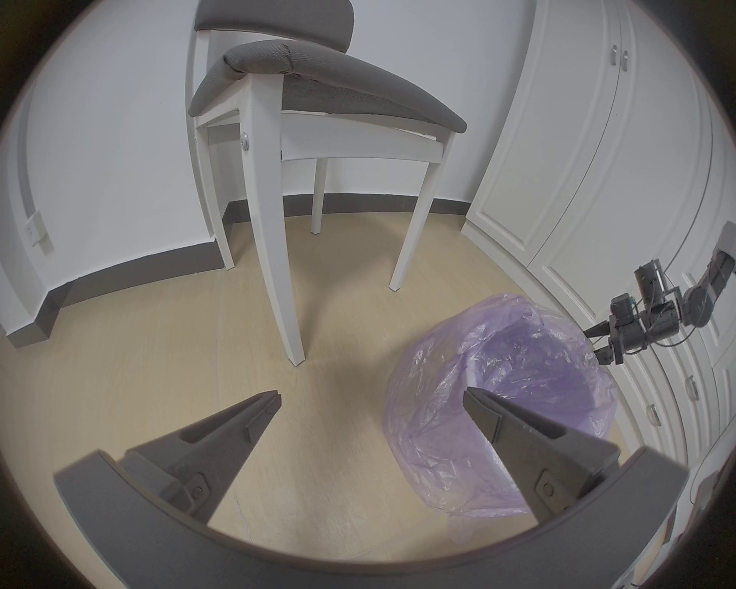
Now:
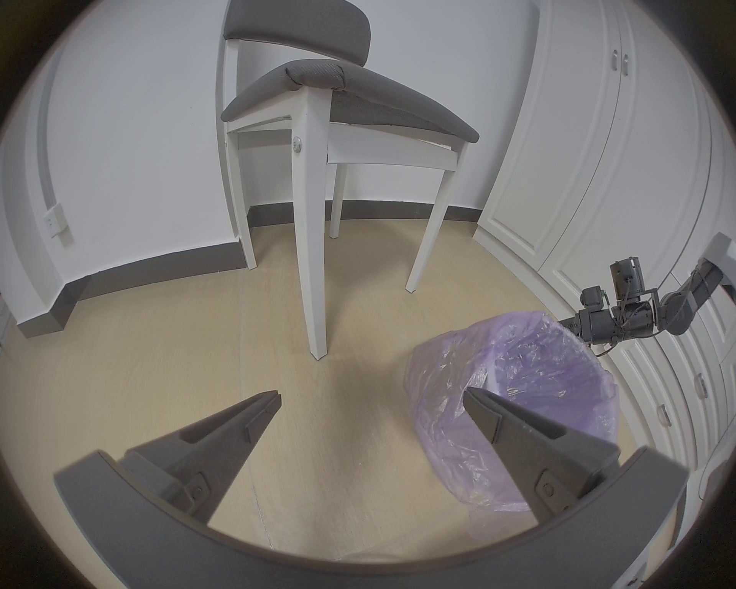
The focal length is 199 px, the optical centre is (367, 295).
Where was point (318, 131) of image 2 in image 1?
[267, 124]
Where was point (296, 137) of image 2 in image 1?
[243, 133]
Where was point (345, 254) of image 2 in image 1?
[326, 250]
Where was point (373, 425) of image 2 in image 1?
[354, 433]
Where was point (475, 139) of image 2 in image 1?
[462, 129]
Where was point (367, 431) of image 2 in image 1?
[348, 440]
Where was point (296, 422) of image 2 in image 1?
[275, 431]
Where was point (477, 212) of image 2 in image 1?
[466, 205]
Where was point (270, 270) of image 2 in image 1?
[247, 269]
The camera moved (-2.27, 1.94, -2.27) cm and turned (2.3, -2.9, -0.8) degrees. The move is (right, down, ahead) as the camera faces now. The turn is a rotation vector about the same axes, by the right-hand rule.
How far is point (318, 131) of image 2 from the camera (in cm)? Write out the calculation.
In image 1: (267, 124)
Lens distortion: too large to triangulate
Estimated depth ≈ 13.7 cm
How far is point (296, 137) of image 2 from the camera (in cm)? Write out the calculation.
In image 1: (243, 133)
Lens distortion: too large to triangulate
Estimated depth ≈ 13.8 cm
